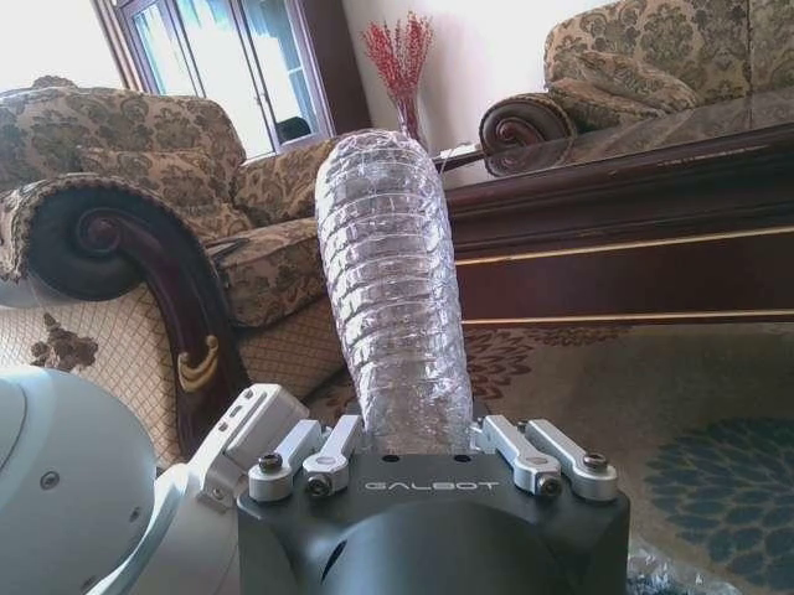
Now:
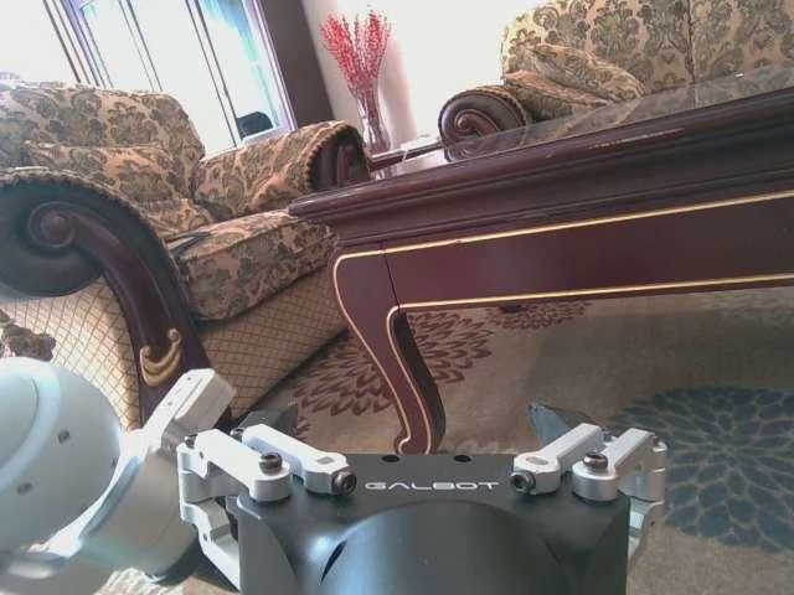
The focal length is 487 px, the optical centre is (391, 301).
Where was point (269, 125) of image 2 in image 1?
[308, 131]
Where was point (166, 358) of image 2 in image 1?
[204, 365]
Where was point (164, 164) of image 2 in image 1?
[206, 169]
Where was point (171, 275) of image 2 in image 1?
[211, 282]
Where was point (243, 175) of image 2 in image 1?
[283, 181]
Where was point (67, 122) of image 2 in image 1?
[116, 127]
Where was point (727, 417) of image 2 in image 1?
[792, 453]
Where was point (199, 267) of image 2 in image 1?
[238, 273]
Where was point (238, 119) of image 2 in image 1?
[278, 124]
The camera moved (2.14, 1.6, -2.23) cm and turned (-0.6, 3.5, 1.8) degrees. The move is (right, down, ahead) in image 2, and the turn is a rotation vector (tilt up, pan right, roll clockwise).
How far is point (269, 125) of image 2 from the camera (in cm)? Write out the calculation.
Match in image 1: (308, 131)
Lens distortion: small
Corrected for the turn = (308, 131) rotated by (0.6, -3.5, -1.8) degrees = (271, 126)
Shift in x = 271 - 269 = 2 px, too small to triangulate
Estimated depth ≈ 289.5 cm
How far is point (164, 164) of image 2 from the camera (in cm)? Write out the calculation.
Match in image 1: (206, 169)
Lens distortion: small
Corrected for the turn = (206, 169) rotated by (0.6, -3.5, -1.8) degrees = (166, 167)
Shift in y = 167 - 164 = 3 px, too small to triangulate
Estimated depth ≈ 160.0 cm
